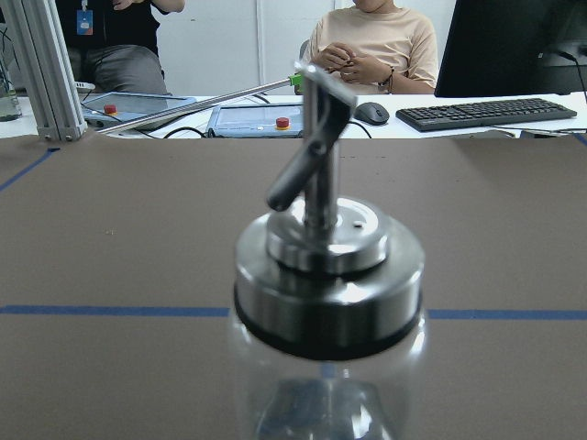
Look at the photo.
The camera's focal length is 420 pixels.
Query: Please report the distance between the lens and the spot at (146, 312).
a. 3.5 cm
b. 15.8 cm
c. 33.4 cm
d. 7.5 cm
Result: c.
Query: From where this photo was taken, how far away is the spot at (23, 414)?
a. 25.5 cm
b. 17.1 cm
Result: a.
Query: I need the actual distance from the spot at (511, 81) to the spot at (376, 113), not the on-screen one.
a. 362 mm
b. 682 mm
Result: a.
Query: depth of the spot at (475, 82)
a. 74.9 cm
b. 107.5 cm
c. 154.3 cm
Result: a.
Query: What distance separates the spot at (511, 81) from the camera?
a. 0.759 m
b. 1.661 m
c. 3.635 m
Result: a.
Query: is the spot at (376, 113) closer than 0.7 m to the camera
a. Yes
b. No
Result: b.
